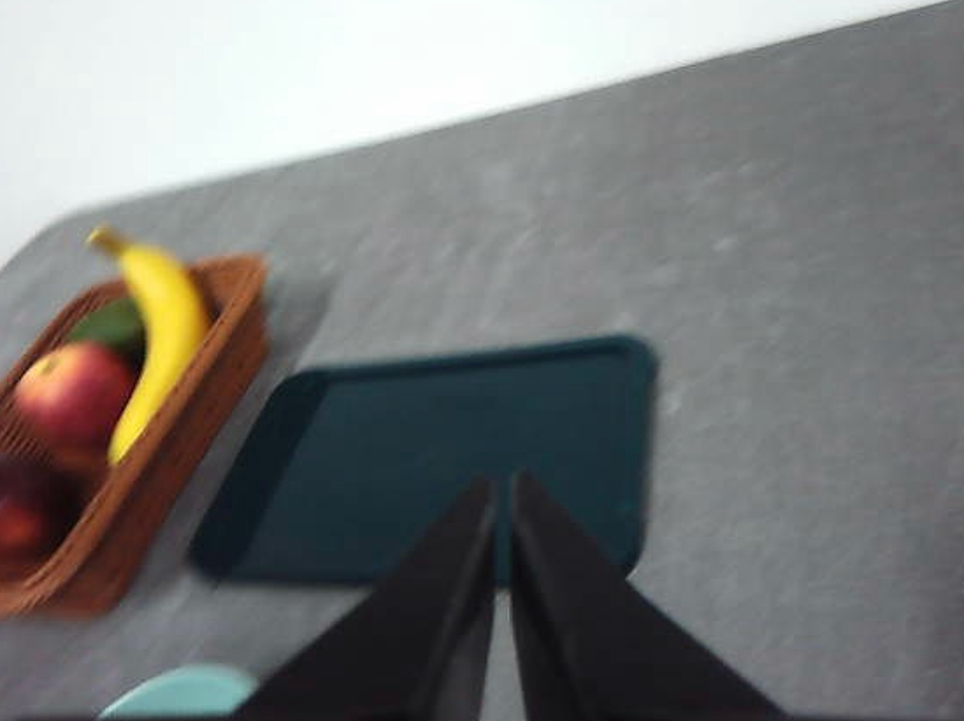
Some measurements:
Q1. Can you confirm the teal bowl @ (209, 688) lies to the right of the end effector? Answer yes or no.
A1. no

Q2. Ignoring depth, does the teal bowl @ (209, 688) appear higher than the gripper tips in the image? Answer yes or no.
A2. no

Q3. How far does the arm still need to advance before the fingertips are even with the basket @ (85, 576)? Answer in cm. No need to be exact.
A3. 24cm

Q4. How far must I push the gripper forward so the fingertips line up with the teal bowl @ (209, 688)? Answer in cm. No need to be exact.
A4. 15cm

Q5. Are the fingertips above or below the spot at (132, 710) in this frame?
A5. above

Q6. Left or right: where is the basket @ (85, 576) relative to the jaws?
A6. left

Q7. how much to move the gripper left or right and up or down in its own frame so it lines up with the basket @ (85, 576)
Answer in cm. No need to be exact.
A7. 22cm to the left, then 22cm down

